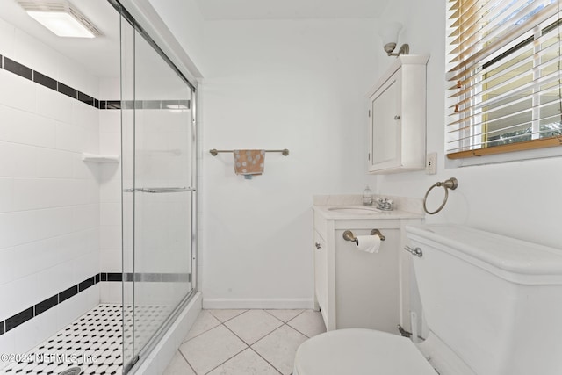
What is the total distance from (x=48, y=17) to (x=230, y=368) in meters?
2.18

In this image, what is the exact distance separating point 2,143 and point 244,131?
1429mm

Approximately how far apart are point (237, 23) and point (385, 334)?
2.29 metres

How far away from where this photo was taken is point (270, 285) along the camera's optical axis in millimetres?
1982

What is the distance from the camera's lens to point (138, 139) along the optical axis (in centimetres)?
119

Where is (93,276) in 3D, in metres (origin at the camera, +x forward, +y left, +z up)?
(1.96, 1.52, -0.72)

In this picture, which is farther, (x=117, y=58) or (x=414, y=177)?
(x=117, y=58)

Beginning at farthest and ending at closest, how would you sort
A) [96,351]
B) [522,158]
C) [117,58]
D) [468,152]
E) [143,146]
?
[117,58]
[96,351]
[143,146]
[468,152]
[522,158]

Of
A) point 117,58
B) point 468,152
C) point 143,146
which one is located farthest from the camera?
point 117,58

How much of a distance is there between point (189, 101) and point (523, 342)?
81.6 inches

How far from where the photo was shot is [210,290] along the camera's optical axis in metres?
1.97

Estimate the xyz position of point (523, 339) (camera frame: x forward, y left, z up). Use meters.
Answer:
(0.56, -0.56, -0.35)

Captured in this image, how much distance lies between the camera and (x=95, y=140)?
1.96 metres

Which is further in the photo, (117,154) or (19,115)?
(117,154)

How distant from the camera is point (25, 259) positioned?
1465 millimetres

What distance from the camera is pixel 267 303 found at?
196 cm

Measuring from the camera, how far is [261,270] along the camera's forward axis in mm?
1984

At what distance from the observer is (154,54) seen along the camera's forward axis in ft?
4.48

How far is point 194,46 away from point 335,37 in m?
1.12

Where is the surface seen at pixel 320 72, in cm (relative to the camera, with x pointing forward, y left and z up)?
(198, -33, 94)

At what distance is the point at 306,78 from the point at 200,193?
127cm

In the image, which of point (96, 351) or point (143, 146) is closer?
point (143, 146)

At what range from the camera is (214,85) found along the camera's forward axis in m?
1.97
